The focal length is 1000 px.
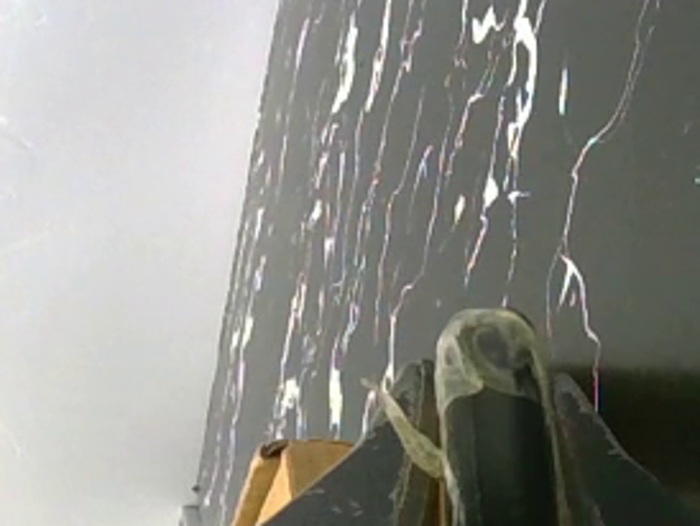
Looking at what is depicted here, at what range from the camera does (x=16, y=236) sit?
696 millimetres

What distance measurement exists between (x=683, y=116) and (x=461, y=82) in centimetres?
11.9

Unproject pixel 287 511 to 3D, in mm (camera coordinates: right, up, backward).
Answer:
(-6, -23, -95)

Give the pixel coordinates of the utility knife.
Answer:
[502, 499]

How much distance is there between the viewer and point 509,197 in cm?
22.6

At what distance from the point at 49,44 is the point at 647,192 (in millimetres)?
580

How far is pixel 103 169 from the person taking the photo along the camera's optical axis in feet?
2.290

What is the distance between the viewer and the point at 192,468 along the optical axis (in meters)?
0.752

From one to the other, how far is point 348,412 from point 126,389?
42.1cm

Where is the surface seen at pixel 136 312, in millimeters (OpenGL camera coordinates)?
(-144, -34, -721)

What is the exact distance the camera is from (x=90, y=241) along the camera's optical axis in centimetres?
70.5

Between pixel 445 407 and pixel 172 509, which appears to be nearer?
pixel 445 407

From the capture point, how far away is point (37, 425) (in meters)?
0.724

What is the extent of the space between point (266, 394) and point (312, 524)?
402 mm

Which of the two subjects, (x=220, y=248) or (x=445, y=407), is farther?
(x=220, y=248)

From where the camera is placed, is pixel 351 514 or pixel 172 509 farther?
pixel 172 509

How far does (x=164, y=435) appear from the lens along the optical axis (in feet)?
2.434

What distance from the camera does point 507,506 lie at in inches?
4.00
